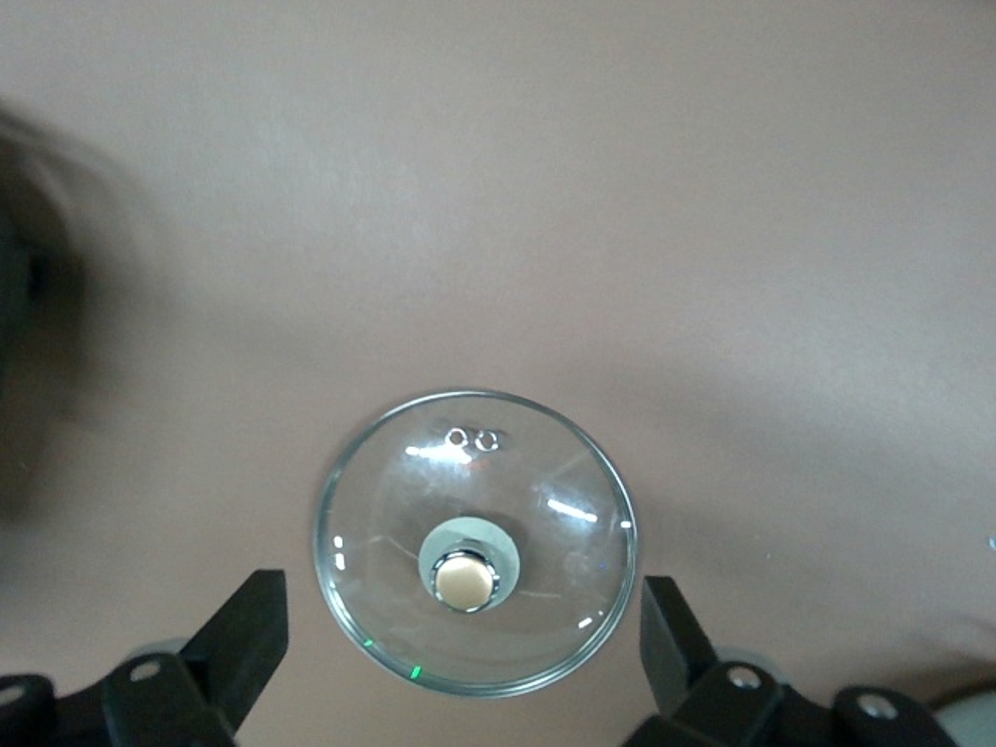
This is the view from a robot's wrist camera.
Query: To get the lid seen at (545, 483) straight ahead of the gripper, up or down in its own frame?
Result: In the tool frame, pointing straight at the lid seen at (545, 483) requires the gripper to move down.
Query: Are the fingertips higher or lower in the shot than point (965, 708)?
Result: In the shot, the fingertips appear higher than point (965, 708).
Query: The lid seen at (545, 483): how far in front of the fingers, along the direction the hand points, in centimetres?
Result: Depth-wise, along the approach, the lid seen at (545, 483) lies in front of the fingers by 27.8 cm.
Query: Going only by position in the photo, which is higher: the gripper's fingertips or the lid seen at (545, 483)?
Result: In the photo, the lid seen at (545, 483) appears higher than the gripper's fingertips.
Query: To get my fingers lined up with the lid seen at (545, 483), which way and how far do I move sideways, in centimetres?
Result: The TCP must translate sideways to align with the lid seen at (545, 483), by 4.1 cm to the right.
